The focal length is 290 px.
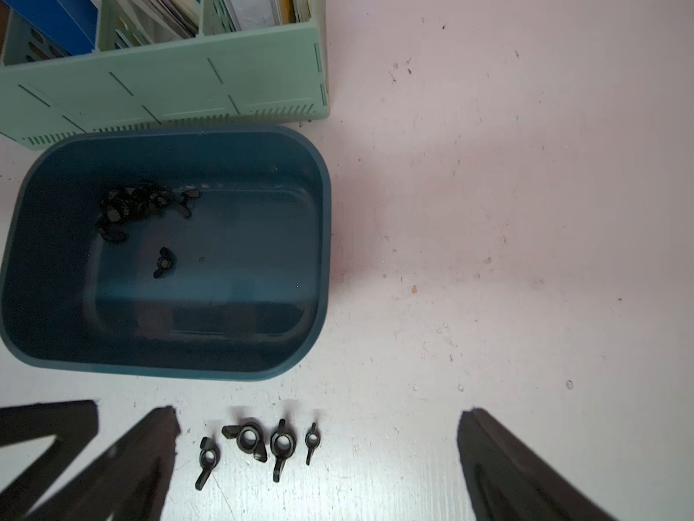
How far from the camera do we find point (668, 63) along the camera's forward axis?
0.284m

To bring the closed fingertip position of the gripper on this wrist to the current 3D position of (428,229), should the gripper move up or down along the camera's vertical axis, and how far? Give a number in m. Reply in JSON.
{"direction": "up", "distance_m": 0.075}

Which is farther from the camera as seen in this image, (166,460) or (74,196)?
(74,196)

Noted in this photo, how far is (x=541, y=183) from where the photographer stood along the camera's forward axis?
265mm

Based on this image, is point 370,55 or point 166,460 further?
point 370,55

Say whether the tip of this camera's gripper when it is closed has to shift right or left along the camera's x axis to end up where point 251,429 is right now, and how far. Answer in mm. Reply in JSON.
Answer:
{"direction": "left", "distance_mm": 70}

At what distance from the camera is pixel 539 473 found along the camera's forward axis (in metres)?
0.070

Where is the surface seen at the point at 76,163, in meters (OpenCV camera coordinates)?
(-0.231, -0.077, 0.230)

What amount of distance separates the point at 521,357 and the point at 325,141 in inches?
9.45

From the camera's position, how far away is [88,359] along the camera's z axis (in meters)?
0.190

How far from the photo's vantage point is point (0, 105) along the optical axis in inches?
9.13

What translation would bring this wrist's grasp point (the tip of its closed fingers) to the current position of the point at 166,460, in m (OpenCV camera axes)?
(-0.047, 0.006, -0.011)

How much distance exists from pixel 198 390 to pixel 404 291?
0.192m

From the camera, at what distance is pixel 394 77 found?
11.35 inches

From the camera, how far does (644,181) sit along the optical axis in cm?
26.4

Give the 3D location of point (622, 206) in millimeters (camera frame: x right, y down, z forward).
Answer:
(226, -42, 260)

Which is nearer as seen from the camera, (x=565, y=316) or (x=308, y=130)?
(x=565, y=316)

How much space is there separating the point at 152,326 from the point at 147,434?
0.693 feet

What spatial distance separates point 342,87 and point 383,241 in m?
0.151

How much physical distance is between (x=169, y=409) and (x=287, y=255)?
0.578ft

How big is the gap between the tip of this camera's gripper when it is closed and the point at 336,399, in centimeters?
15.2

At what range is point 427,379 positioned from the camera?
0.781 ft

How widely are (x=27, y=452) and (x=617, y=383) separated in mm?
488

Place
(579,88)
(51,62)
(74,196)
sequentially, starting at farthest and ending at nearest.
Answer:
(579,88) → (74,196) → (51,62)

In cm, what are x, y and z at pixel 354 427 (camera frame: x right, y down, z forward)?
(0.5, 12.3, 23.3)

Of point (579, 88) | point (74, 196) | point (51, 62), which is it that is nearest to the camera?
point (51, 62)

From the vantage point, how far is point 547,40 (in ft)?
0.957
